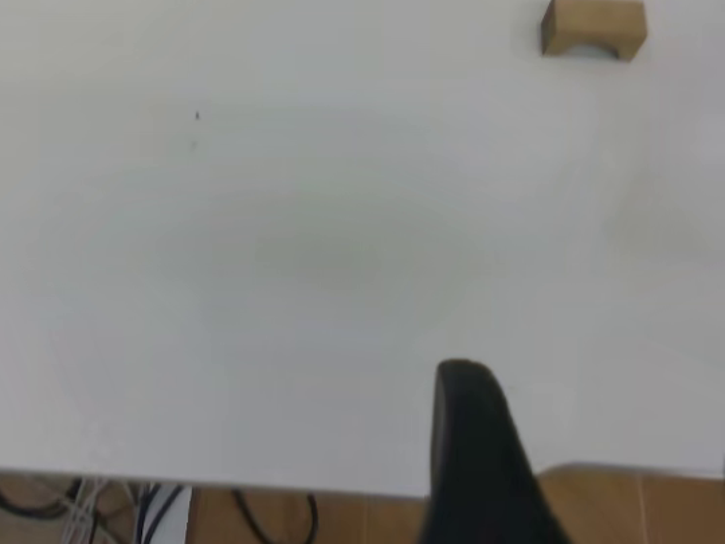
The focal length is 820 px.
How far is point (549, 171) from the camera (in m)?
0.540
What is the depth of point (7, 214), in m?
0.521
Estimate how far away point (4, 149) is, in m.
0.541
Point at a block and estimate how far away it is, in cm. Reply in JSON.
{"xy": [610, 23], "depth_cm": 54.6}
